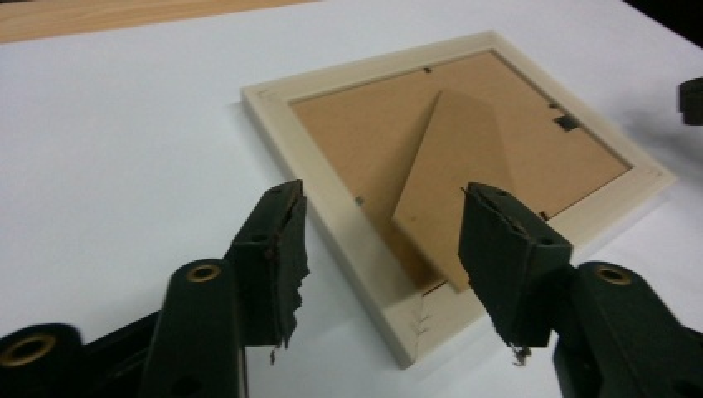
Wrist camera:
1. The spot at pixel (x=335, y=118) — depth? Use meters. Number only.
0.248
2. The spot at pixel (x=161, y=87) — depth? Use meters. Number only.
0.261
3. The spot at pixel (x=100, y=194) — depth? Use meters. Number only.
0.205
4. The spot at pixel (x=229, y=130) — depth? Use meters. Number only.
0.248
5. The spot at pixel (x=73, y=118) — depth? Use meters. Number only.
0.233
